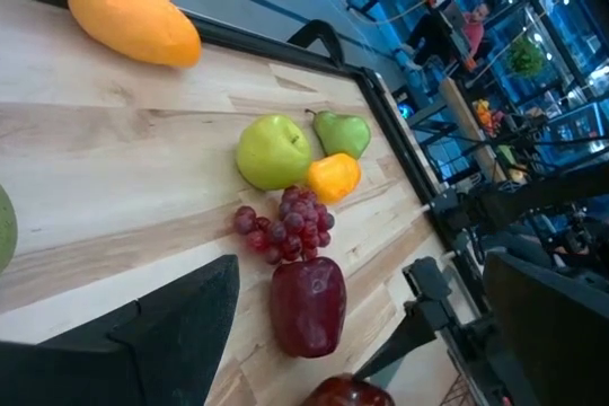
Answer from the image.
<question>If someone said the camera shows the green apple @ <273, 147> on the gripper's left, would you disagree or agree? Return JSON.</question>
<answer>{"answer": "agree"}</answer>
<question>Treating the image as a 2D array with row 0 at the bottom, is the dark maroon apple @ <308, 297> in a higher-numbered row than the green pear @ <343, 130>? Return JSON.</question>
<answer>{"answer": "no"}</answer>
<question>Sliding a ruler held flat across the picture from its top edge downward, which of the green pear or the dark maroon apple @ <308, 297> does the ruler reach first? Return JSON.</question>
<answer>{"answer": "the green pear"}</answer>
<question>Would the green pear need a longer hook than the red fruit @ <255, 238> to pull it in to the camera? Return JSON.</question>
<answer>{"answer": "yes"}</answer>
<question>To touch the dark maroon apple @ <308, 297>, would the camera have to travel farther than the green pear is from it? Return JSON.</question>
<answer>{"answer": "no"}</answer>
